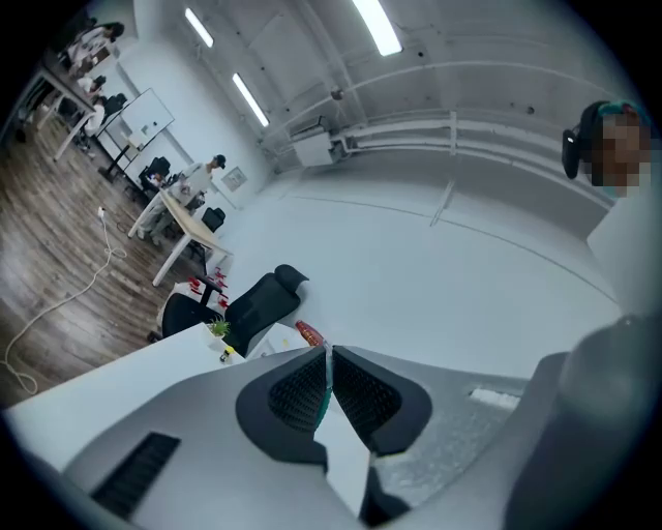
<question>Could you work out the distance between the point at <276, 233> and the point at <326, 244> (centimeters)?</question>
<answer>approx 94.5 centimeters</answer>
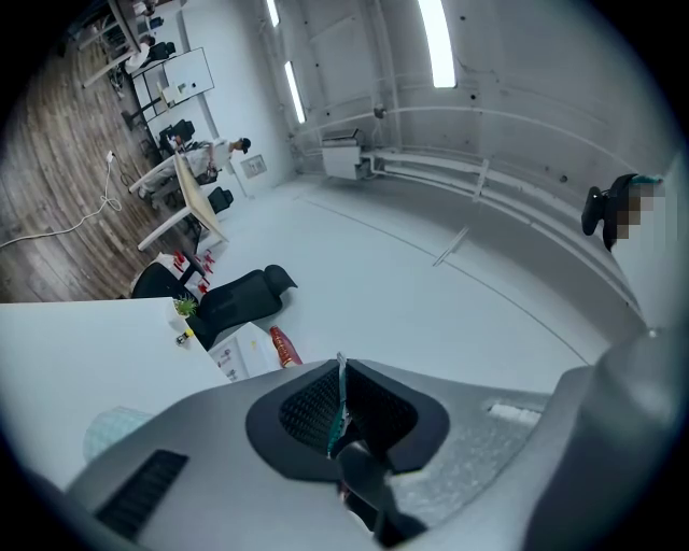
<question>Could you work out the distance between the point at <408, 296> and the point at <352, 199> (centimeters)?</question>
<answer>approx 184.4 centimeters</answer>
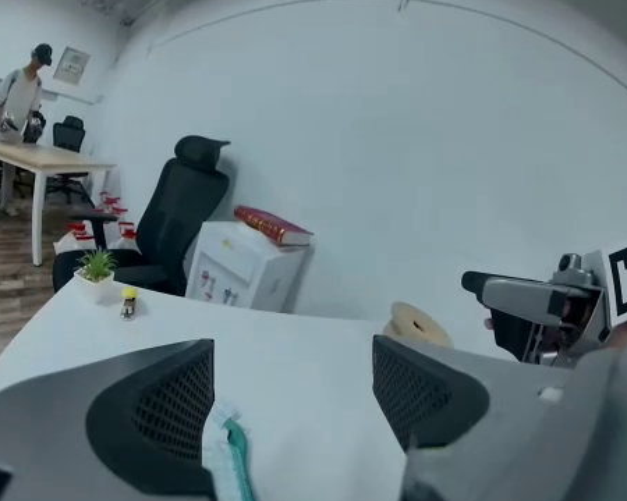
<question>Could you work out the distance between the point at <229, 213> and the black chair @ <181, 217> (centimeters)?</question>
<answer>approx 24.6 centimeters</answer>
